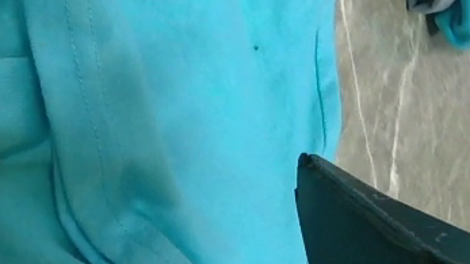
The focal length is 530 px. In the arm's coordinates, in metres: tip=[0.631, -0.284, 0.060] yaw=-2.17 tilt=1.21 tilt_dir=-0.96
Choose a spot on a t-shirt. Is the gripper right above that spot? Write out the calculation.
T-shirt: at (145, 75)
Where the gripper would land: (87, 166)
Error right in the picture ~ 0.021 m
Error up in the picture ~ 0.034 m
Picture right, in the arm's axes = (cos(yaw), sin(yaw)) = (cos(-2.17), sin(-2.17)) = (-0.564, -0.826)
Picture up, in the arm's axes = (-sin(yaw), cos(yaw)) = (0.826, -0.564)
Move = error right * picture right + error up * picture up = 0.021 * (-0.564, -0.826) + 0.034 * (0.826, -0.564) = (0.016, -0.037) m
Goal = tip + move = (0.631, -0.284) + (0.016, -0.037) = (0.647, -0.321) m
Length of the move = sqrt(0.016**2 + (-0.037)**2) = 0.040 m
Lined up (within 0.02 m)? 0.040 >= 0.02, so no
